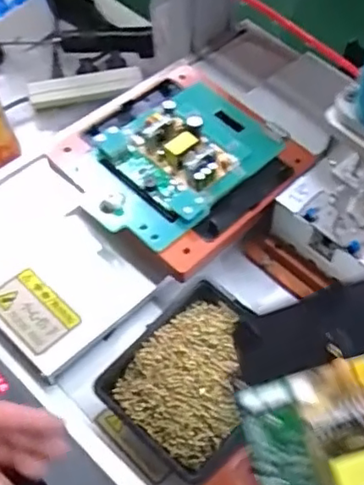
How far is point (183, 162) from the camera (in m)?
0.557
